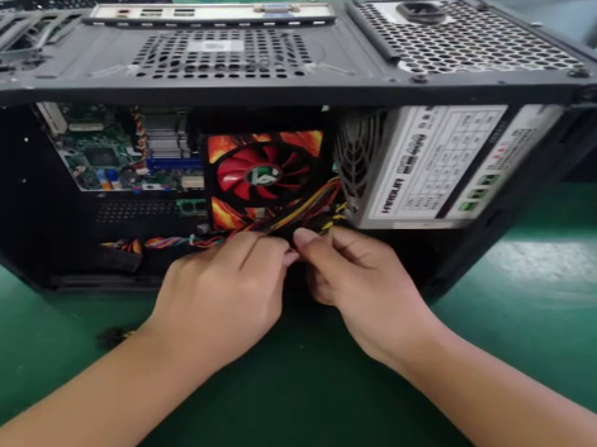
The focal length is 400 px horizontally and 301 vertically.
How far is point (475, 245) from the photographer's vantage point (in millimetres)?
299

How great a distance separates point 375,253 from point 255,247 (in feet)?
0.308

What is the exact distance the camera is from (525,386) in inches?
10.93

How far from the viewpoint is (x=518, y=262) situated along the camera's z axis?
43.0 centimetres

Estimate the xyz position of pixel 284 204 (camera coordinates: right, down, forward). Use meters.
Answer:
(-0.014, -0.024, 0.367)

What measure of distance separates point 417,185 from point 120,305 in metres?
0.269

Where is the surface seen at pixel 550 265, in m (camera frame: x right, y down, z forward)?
(0.222, 0.043, 0.432)

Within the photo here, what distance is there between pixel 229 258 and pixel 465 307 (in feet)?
0.736

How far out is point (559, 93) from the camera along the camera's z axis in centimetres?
17.5

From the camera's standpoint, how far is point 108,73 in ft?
0.503

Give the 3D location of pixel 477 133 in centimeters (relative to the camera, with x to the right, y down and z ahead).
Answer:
(8.3, -5.8, 20.0)

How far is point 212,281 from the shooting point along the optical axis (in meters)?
0.255

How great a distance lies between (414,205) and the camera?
258 millimetres

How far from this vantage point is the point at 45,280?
13.15 inches

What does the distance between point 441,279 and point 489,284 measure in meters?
0.080

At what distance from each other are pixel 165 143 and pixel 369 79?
0.694ft

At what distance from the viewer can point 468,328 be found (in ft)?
1.245
